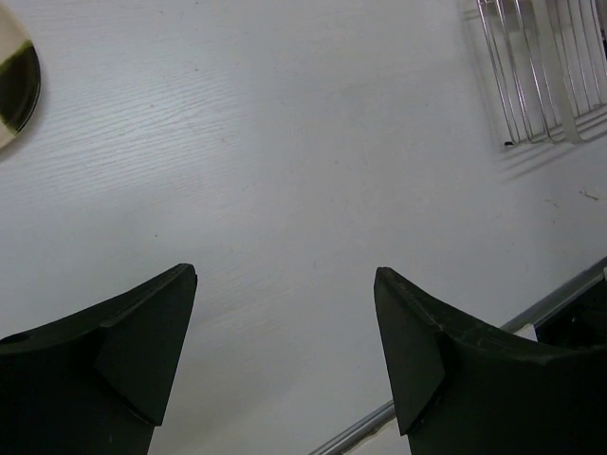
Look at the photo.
Is the patterned plate at <20, 65> on the gripper's right or left side? Answer: Left
How far does the patterned plate at <20, 65> lie from the point of view of this shot? Answer: 31.0 cm
